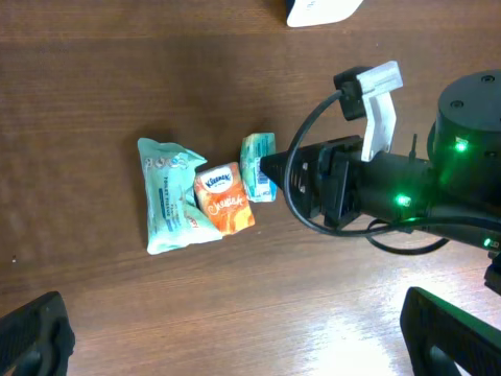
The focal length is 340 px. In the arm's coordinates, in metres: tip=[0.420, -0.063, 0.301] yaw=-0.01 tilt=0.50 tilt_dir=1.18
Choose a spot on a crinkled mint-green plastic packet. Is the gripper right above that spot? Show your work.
Crinkled mint-green plastic packet: pixel (181, 228)
Where the gripper would land: (185, 221)
Gap right in the image ~ -0.004 m
Gap up in the image ~ -0.007 m
Image right, in the arm's axes = (cos(yaw), sin(yaw)) = (cos(-0.01), sin(-0.01)) = (1.000, -0.010)
Image up, in the arm's axes = (-sin(yaw), cos(yaw)) = (0.010, 1.000)
Move = gap right * image right + gap up * image up = -0.004 * (1.000, -0.010) + (-0.007) * (0.010, 1.000) = (-0.004, -0.007) m
New position = tip + move = (0.420, -0.063) + (-0.004, -0.007) = (0.416, -0.070) m
Length of the move = sqrt((-0.004)**2 + (-0.007)**2) = 0.008 m
Lined up (within 0.02 m)? 0.008 < 0.02, so yes
